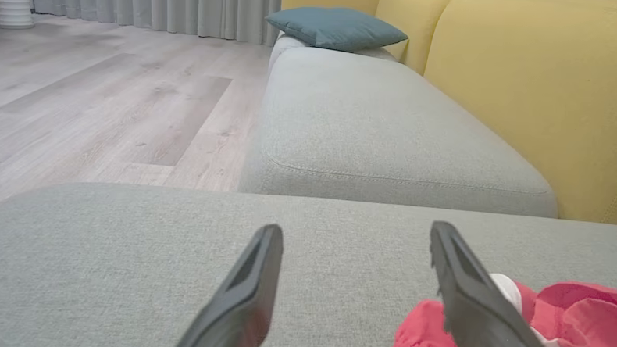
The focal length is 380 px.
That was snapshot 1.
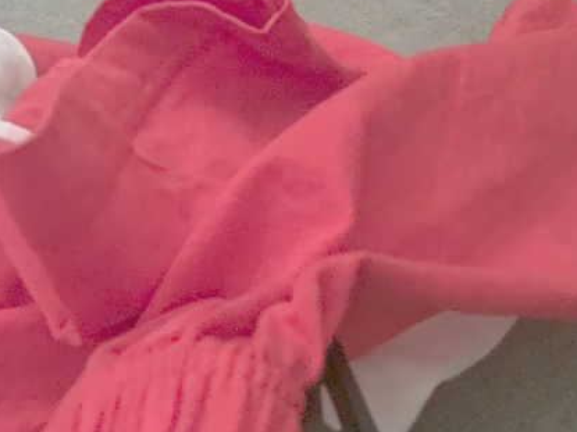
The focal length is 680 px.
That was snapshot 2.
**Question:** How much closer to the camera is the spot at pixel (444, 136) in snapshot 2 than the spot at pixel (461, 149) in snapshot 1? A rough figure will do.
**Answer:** 0.5m

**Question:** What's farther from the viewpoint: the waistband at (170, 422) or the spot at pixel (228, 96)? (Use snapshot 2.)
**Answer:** the spot at pixel (228, 96)

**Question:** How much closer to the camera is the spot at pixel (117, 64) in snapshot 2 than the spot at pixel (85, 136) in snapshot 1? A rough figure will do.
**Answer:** 1.2m

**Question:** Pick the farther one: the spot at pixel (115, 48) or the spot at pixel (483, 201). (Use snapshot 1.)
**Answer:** the spot at pixel (115, 48)

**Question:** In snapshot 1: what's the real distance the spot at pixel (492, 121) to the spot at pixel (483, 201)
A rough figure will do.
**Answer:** 0.5m

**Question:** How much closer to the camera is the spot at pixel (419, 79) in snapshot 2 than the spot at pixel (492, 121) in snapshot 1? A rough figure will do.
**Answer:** 0.8m

